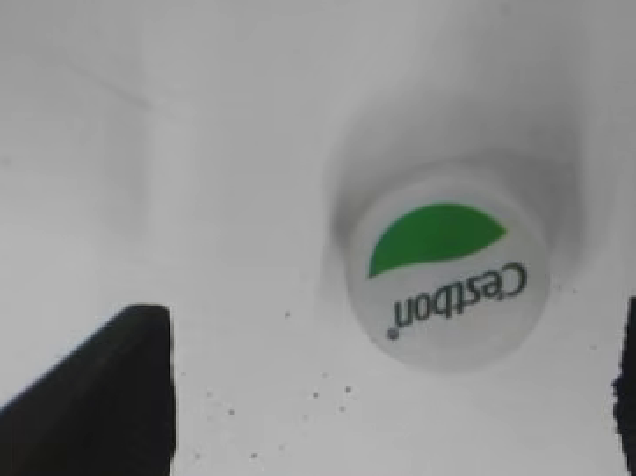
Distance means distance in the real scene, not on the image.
How far is the spot at pixel column 447, row 266 from the spot at pixel column 289, row 469? 5.1 cm
I'd like to know the distance between the spot at pixel column 280, row 281 and the white cap @ column 448, row 271. 3.2 cm
In this image, is the white cap @ column 448, row 271 over 29 cm away from the camera? (yes/no) no
What's the spatial distance between the spot at pixel column 86, row 418 and the spot at pixel column 484, row 371? 6.7 cm
